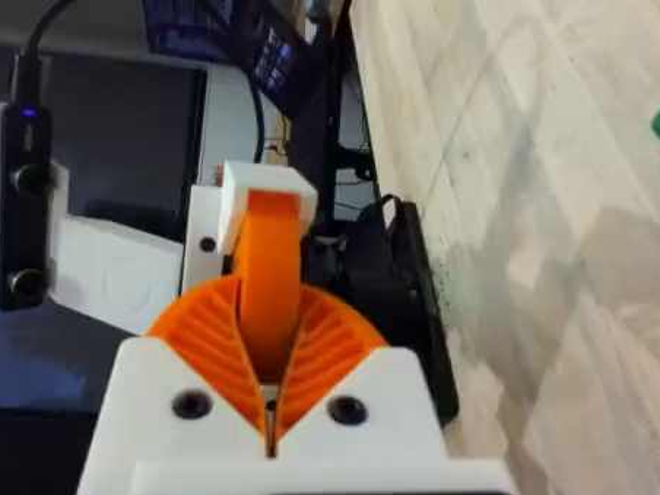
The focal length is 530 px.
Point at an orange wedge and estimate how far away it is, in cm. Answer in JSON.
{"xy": [267, 270], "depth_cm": 14.6}
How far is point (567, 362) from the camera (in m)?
0.271
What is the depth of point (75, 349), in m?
2.207
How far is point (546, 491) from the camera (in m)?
0.277
